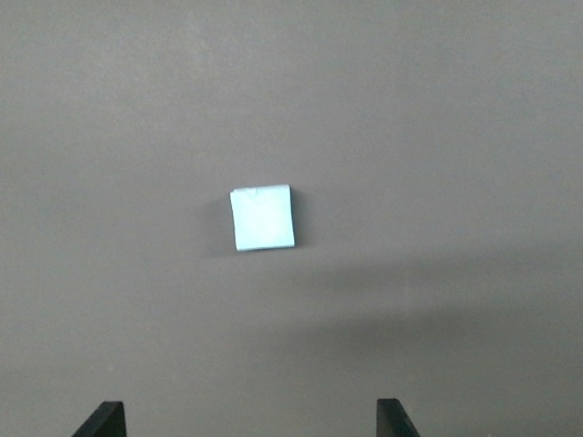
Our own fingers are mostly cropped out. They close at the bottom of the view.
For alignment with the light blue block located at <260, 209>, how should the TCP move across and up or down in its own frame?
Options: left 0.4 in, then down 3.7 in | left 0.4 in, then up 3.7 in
left 0.4 in, then up 3.7 in
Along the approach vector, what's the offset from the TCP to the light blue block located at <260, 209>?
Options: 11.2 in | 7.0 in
11.2 in
